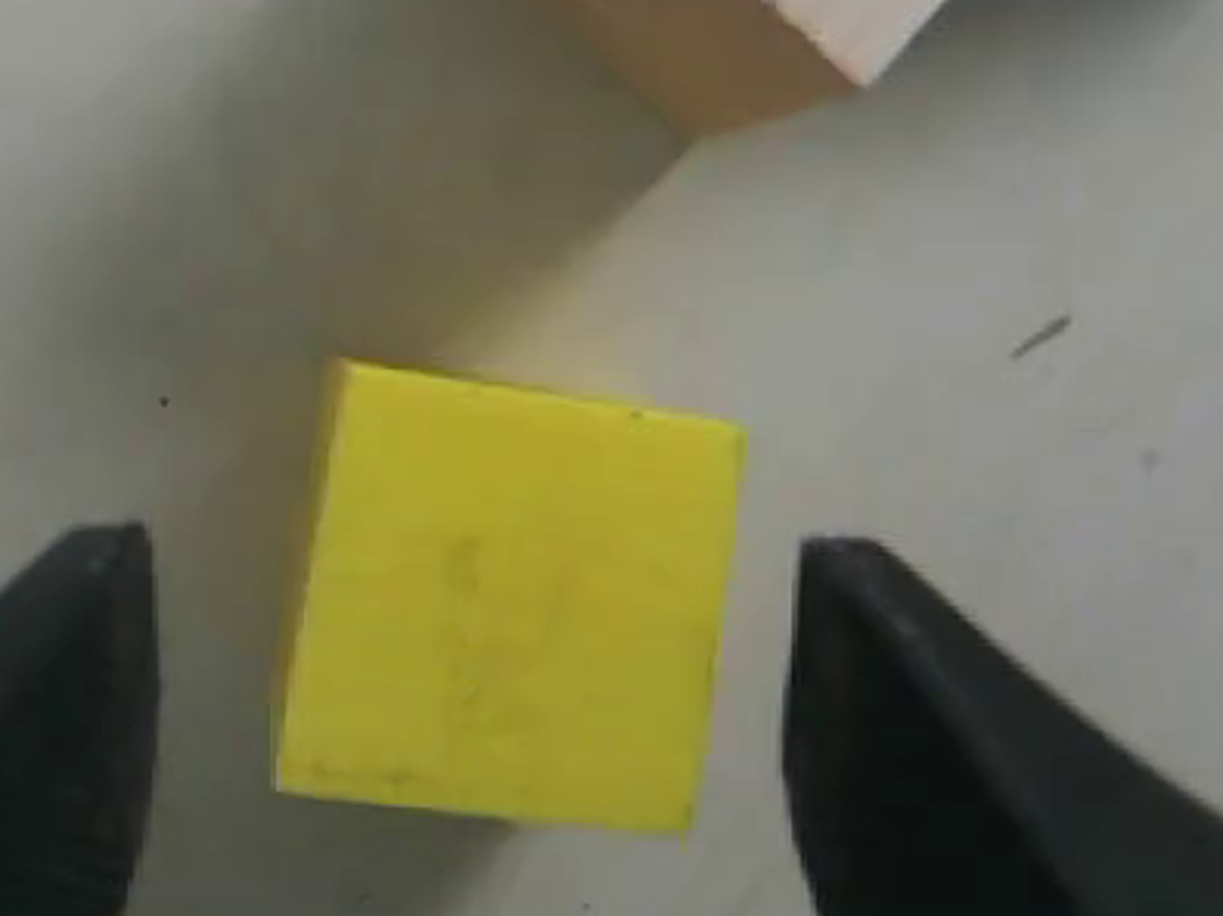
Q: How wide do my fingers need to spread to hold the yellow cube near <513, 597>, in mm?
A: 59 mm
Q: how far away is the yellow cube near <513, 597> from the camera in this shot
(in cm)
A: 21.0 cm
